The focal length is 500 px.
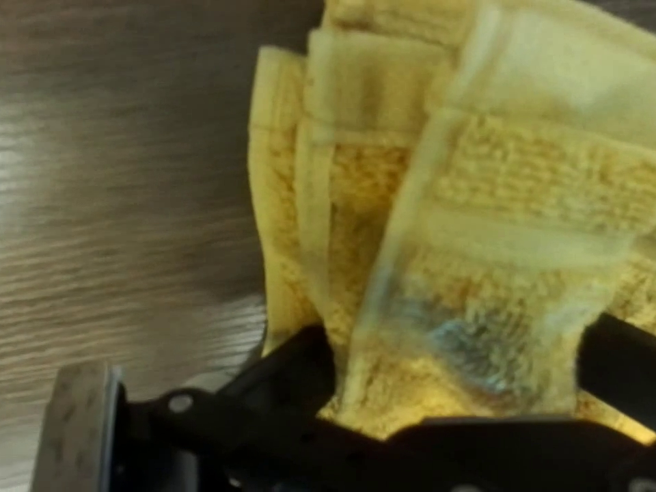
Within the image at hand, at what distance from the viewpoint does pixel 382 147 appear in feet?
0.37

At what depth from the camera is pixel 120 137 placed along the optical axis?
4.18 inches

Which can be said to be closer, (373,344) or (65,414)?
(65,414)

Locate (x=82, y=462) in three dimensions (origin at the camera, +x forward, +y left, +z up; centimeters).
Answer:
(8.4, 3.9, -3.5)

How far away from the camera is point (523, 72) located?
0.11 metres

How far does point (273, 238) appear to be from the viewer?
0.12m

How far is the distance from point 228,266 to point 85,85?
0.05m

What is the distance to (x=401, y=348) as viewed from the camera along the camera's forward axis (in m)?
0.13

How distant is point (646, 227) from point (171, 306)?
121 mm

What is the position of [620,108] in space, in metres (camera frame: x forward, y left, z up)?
(0.111, -0.068, 0.032)

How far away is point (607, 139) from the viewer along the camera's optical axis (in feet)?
0.37

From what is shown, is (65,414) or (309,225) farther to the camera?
(309,225)

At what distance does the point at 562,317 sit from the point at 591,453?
0.160ft

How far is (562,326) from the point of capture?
124mm

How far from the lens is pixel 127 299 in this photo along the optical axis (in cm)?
12.8

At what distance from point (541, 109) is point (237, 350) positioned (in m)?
0.10

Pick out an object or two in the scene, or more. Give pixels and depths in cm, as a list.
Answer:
- yellow towel (531, 177): 11.3 cm

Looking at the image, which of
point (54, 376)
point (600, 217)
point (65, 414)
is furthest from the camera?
point (54, 376)
